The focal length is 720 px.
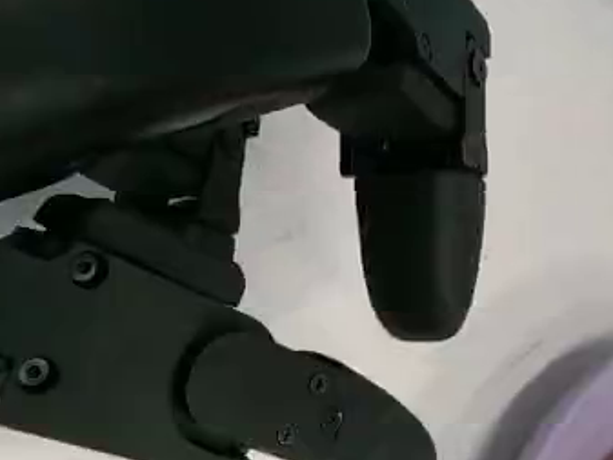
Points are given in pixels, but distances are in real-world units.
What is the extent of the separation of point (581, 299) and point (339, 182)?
0.118 m

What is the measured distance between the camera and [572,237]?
27.5 cm

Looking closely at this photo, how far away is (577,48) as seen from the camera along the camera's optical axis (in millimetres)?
282

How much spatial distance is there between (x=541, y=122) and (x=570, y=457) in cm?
13.0

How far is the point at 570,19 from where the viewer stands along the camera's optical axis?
0.921 ft

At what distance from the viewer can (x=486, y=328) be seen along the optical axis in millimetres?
252

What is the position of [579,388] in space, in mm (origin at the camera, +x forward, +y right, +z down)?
(248, 98, 57)

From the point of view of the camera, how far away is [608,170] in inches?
11.30

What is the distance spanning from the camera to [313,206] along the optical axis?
0.224 meters

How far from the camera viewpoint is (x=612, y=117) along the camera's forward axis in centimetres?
29.0

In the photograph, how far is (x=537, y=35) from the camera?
0.891 feet

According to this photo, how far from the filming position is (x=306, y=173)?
0.223m

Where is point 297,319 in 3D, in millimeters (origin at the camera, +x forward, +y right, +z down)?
(219, -2, 27)

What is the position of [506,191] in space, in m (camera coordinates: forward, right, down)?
(0.259, 0.074, -0.014)
